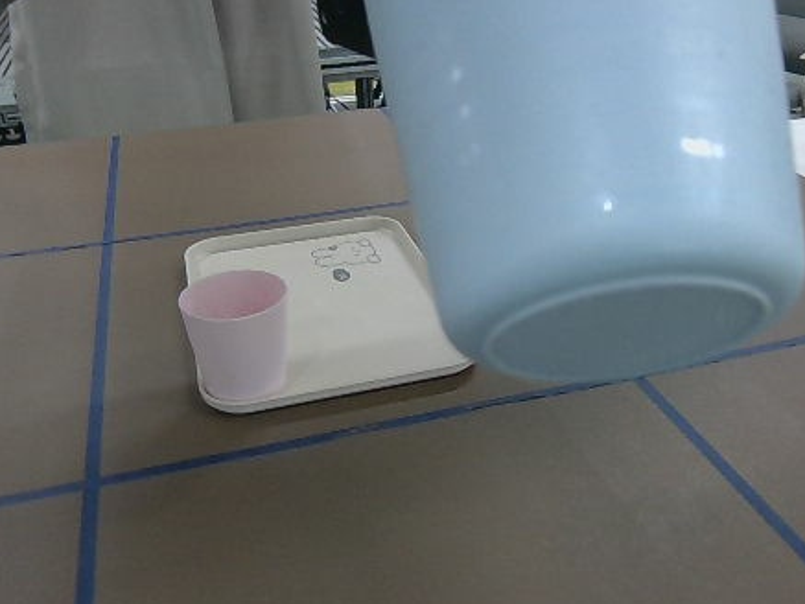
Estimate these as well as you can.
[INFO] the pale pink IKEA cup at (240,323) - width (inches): 2.7
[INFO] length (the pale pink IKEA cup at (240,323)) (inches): 3.8
